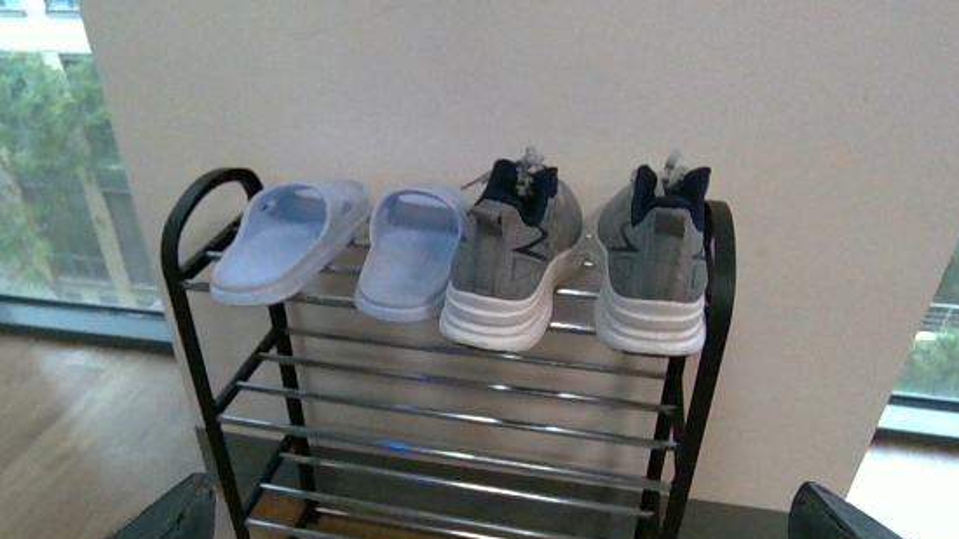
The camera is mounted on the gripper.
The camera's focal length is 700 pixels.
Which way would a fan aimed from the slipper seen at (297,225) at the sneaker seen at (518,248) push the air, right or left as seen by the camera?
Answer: right
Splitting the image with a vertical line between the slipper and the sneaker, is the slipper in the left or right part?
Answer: left
